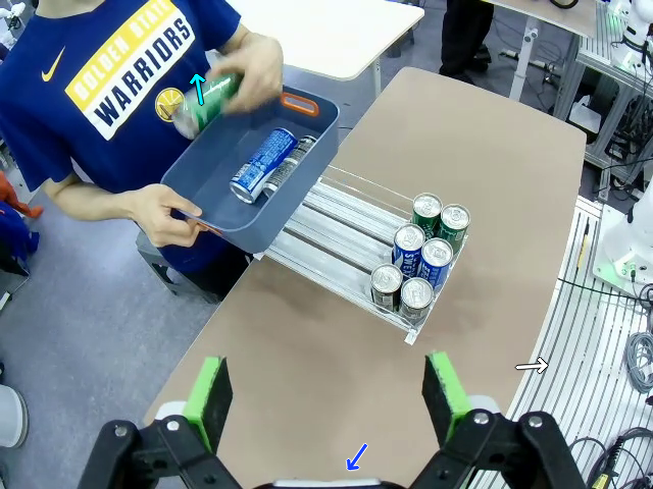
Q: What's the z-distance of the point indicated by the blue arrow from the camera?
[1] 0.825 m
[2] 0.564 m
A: [2]
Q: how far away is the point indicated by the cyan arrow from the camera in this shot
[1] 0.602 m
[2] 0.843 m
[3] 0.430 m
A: [1]
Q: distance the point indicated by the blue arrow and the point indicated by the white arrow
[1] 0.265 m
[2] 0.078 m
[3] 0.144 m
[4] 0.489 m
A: [4]
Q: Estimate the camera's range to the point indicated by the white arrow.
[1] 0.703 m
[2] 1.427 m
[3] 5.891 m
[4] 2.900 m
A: [1]
